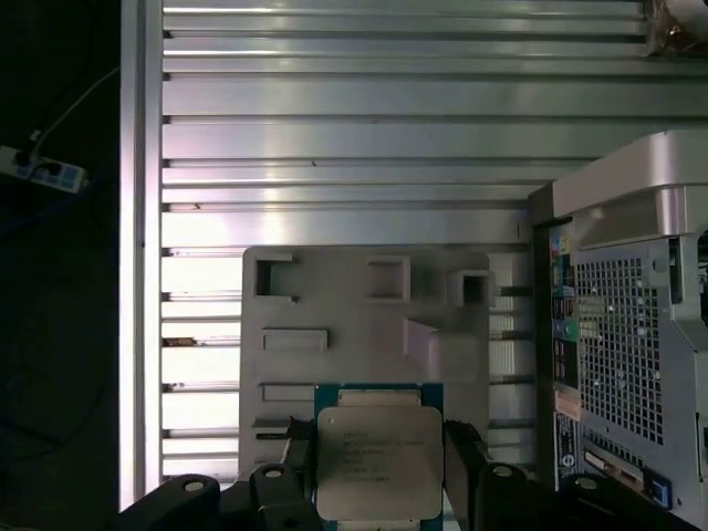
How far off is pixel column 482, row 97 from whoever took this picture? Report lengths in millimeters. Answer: Around 403 millimeters.
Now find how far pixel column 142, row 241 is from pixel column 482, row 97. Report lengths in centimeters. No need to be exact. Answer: Around 34 centimeters.
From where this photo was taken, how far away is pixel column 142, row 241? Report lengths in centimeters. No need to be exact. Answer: Around 39 centimeters.
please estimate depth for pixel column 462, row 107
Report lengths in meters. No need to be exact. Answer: Around 0.40 meters.
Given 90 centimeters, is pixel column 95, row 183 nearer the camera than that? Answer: No.
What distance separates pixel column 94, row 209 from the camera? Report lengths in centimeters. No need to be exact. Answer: Around 118 centimeters.
